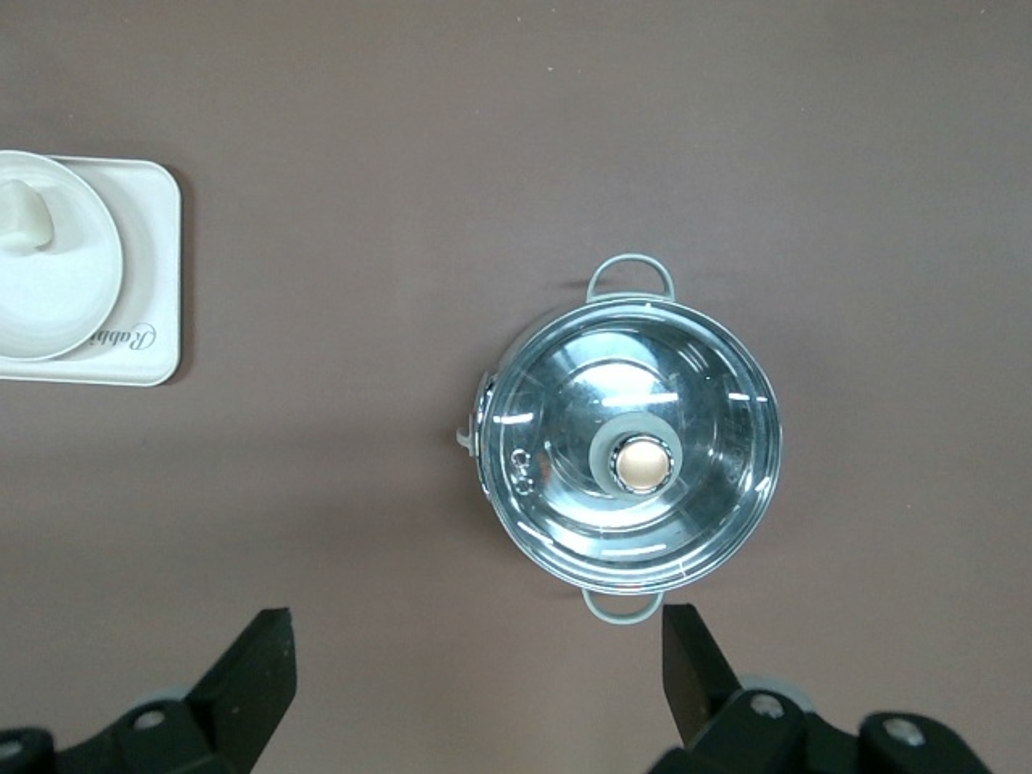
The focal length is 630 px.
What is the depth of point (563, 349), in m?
0.566
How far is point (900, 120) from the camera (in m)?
0.599
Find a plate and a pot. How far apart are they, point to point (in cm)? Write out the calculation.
Plate: at (58, 289), depth ≈ 61.6 cm
Pot: at (621, 439), depth ≈ 45.6 cm
Difference in the image plane ≈ 55.1 cm
Depth difference = 61.6 - 45.6 = 16.0 cm
Total distance = sqrt(difference in the image plane^2 + depth difference^2) = sqrt(55.1^2 + 16.0^2) = 57.4 cm
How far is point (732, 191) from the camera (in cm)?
60.7
